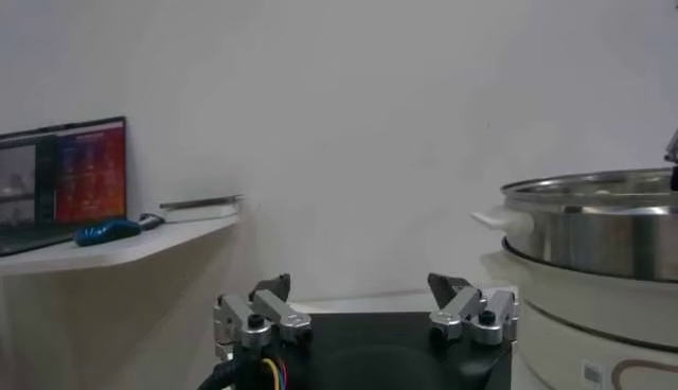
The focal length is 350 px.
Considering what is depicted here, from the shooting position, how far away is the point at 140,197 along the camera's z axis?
0.758m

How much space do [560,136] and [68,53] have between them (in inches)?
40.88

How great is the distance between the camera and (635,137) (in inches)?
25.87

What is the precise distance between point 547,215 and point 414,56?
1.511ft

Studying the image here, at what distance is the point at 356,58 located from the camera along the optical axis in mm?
694

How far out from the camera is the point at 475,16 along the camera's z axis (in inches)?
26.24

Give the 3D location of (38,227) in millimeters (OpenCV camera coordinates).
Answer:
(-635, 61, 720)

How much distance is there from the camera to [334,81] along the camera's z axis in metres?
0.702

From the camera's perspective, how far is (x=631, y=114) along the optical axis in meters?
0.654

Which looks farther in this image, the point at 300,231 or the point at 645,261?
the point at 300,231

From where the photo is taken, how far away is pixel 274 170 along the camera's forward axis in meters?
0.729

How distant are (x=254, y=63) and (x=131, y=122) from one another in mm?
297

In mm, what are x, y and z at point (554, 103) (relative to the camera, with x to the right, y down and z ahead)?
(410, -183, 667)

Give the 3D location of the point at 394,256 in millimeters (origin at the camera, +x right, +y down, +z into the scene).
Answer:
(109, 122, 726)

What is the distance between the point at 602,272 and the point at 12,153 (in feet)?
3.430

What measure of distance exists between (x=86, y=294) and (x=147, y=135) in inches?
15.68

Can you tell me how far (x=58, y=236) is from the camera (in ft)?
1.884

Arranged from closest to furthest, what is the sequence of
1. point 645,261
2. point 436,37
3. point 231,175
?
point 645,261, point 436,37, point 231,175

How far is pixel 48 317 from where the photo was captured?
2.653ft

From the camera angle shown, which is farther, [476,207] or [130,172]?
[130,172]

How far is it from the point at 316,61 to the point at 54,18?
0.578 metres

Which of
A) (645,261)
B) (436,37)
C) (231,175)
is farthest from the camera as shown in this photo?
(231,175)
